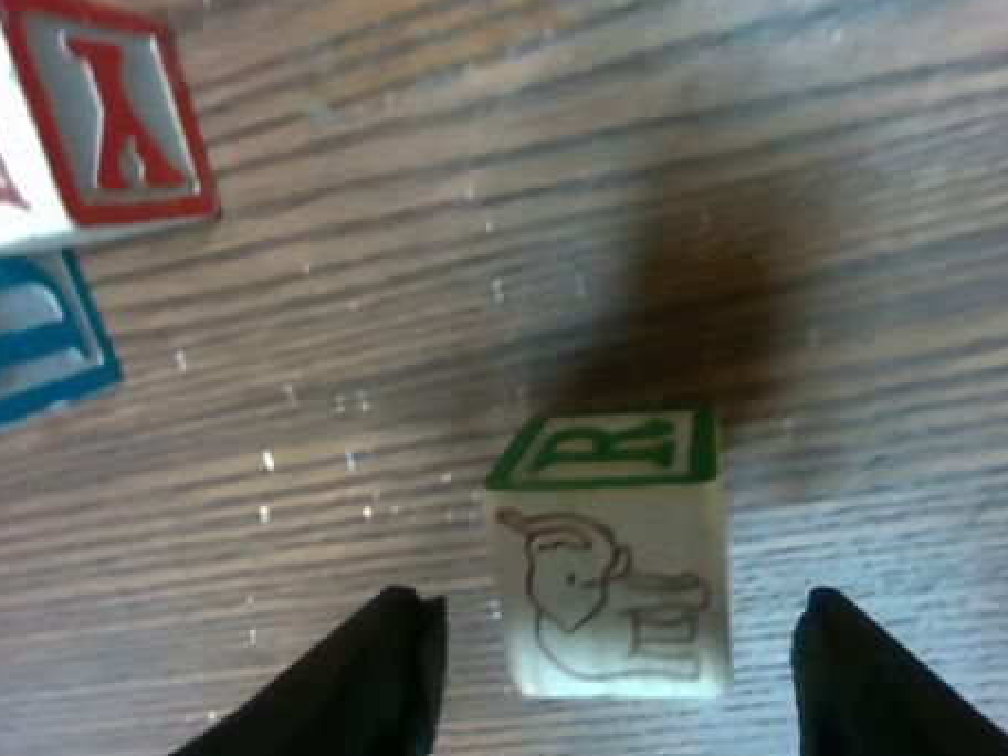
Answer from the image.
<question>Hey, how wide's the block @ 604,487? A rough figure will do.</question>
<answer>28 millimetres</answer>
<question>In this picture, how far from the camera is the block @ 604,487? A rough figure will do.</question>
<answer>85 millimetres</answer>
